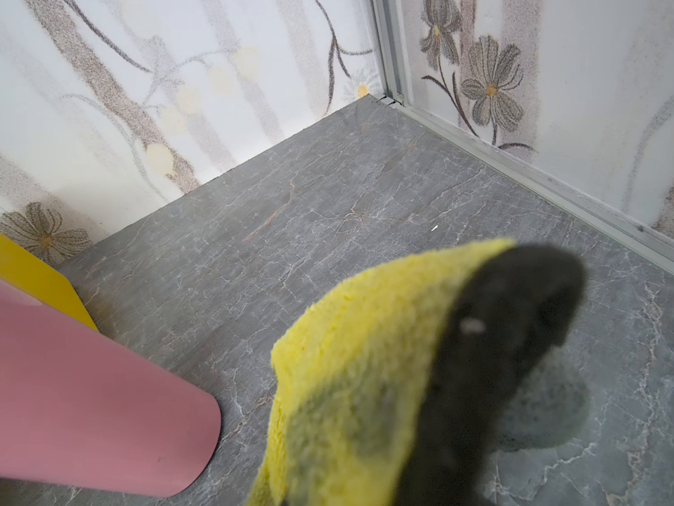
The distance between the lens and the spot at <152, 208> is 19.9 inches.
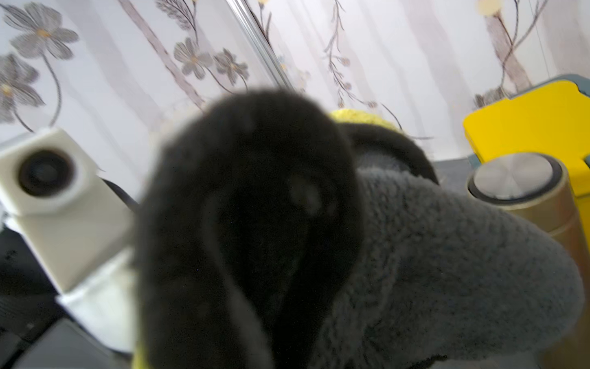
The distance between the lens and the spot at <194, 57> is 28.0 inches.
